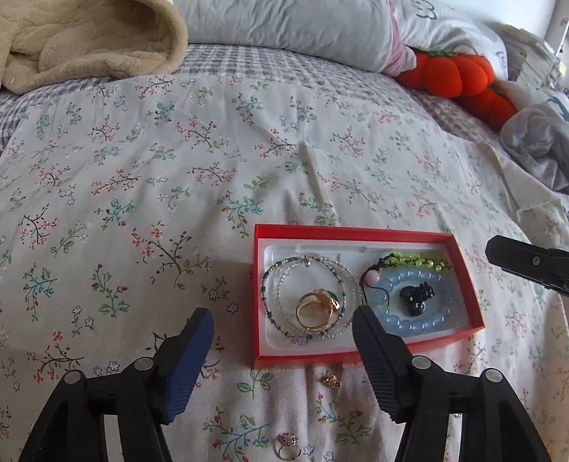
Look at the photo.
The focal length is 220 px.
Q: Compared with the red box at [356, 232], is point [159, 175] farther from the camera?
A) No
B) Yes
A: B
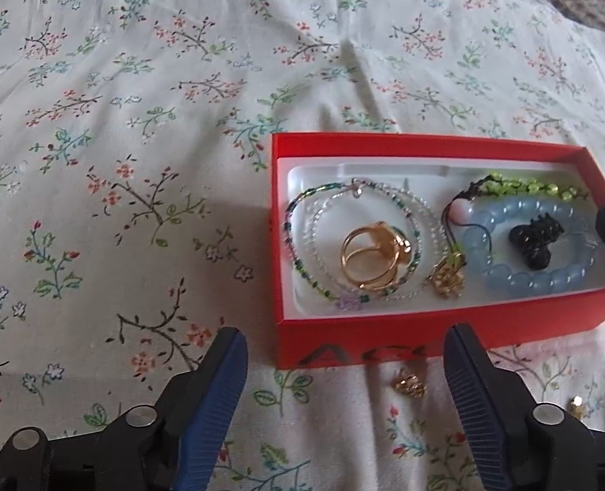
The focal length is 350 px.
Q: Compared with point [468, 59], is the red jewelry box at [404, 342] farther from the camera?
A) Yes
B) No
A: B
